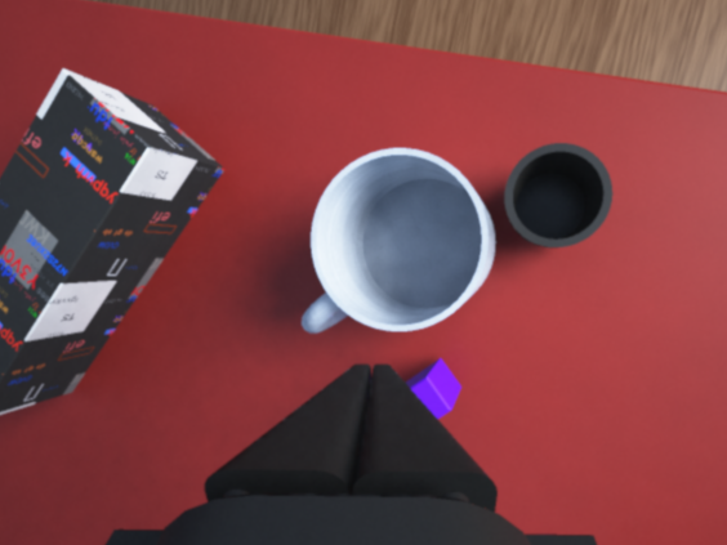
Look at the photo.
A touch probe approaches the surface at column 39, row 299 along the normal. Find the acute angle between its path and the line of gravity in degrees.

0 degrees

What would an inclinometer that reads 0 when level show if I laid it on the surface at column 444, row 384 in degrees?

90 degrees

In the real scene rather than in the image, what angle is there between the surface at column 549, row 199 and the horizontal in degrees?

0 degrees

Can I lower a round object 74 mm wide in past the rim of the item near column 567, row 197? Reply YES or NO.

NO

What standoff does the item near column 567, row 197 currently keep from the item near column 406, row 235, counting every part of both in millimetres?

8 mm

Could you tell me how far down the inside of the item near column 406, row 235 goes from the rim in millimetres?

63 mm

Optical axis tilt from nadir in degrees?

18 degrees

